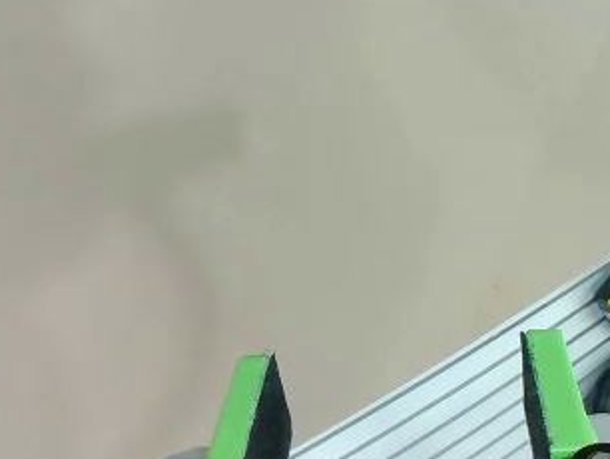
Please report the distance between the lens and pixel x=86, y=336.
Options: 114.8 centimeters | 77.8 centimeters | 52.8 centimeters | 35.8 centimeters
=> 35.8 centimeters
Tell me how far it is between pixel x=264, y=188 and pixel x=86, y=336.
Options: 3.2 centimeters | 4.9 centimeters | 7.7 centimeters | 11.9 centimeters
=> 11.9 centimeters
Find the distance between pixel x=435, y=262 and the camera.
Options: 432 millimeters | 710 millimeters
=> 432 millimeters
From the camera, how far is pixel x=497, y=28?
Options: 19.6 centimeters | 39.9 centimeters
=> 39.9 centimeters
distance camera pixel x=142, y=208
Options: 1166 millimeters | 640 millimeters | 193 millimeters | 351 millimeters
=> 351 millimeters
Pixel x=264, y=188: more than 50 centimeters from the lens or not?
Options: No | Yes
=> No
